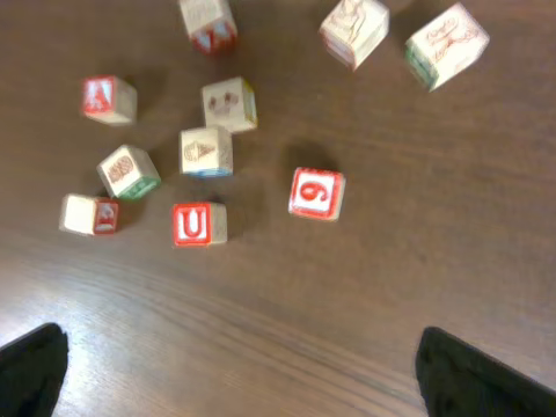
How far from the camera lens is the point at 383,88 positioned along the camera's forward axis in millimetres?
275

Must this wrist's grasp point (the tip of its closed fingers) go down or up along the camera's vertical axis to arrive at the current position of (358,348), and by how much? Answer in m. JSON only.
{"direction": "down", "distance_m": 0.062}

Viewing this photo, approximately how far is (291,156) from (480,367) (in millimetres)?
225

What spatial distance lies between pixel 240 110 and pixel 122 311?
19.9 cm

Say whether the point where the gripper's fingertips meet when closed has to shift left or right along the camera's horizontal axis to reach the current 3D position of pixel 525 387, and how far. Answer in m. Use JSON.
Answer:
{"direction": "right", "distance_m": 0.052}

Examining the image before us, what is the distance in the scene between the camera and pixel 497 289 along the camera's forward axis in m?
0.250

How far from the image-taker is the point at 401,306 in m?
0.262

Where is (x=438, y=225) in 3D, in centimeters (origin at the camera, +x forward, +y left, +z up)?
(26.0, -10.5, -1.1)

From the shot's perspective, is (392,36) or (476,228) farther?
(392,36)

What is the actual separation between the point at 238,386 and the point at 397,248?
15.7cm

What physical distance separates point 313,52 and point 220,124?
0.091 m

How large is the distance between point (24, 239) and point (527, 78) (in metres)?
0.435

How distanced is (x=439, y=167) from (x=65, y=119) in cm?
33.1

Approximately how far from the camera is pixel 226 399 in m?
0.287

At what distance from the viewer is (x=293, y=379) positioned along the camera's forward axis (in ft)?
0.904

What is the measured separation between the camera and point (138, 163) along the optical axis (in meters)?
0.291

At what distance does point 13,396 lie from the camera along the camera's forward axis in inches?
2.72

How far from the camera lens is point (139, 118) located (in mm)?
325

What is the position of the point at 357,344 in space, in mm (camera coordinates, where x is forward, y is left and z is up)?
(267, -54, -94)

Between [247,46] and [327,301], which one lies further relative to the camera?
[247,46]

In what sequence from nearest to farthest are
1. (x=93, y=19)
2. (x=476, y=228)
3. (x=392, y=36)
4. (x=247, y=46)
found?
(x=476, y=228) → (x=392, y=36) → (x=247, y=46) → (x=93, y=19)

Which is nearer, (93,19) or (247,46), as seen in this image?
(247,46)

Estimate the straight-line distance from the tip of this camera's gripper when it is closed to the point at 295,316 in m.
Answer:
0.191

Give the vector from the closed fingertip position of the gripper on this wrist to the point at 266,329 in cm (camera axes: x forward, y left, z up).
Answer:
(18.9, -0.1, -5.6)

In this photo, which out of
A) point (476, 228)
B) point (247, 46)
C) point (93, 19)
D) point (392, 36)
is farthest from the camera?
point (93, 19)

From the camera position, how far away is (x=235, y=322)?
29.0 centimetres

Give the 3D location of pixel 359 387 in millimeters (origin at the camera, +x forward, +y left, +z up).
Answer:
(265, -55, -123)
